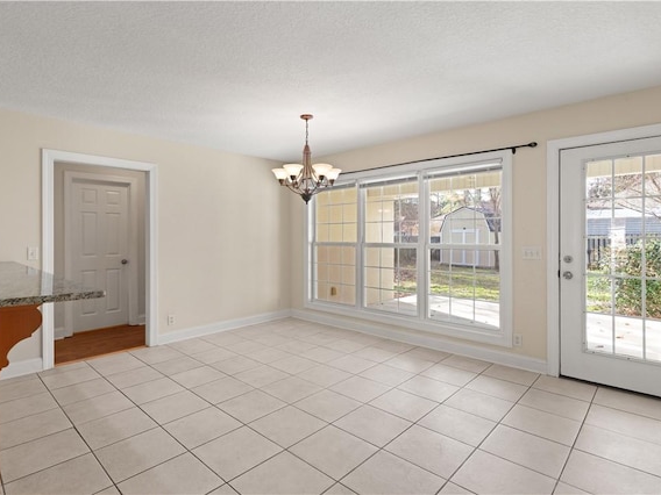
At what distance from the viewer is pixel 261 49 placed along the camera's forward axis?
88.0 inches

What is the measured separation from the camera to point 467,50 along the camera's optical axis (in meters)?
2.31

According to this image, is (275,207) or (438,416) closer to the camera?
(438,416)

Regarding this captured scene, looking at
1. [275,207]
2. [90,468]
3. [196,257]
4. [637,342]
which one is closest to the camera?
[90,468]

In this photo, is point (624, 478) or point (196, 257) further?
point (196, 257)

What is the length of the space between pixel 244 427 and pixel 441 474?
1.26 meters

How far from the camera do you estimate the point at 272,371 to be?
3.45 metres

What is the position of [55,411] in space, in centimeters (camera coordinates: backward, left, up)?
(-259, 200, -120)

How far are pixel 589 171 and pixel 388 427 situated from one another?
276 cm

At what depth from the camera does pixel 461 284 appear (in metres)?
4.11

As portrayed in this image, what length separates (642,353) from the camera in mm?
3050

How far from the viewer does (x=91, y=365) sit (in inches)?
140

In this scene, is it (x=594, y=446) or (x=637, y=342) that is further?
(x=637, y=342)

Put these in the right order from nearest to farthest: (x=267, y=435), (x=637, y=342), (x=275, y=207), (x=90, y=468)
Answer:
1. (x=90, y=468)
2. (x=267, y=435)
3. (x=637, y=342)
4. (x=275, y=207)

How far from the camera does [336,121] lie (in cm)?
367

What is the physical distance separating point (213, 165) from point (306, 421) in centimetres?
348

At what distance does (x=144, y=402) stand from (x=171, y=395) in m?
0.20

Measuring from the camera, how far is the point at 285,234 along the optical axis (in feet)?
18.9

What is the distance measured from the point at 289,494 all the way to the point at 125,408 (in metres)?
1.57

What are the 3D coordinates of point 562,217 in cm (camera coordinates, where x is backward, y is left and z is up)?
(-338, -209, 27)

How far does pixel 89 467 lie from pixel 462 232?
376 cm

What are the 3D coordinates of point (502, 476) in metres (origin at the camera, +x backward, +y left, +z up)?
(-1.99, -0.91, -1.23)

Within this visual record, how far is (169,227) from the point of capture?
14.3ft
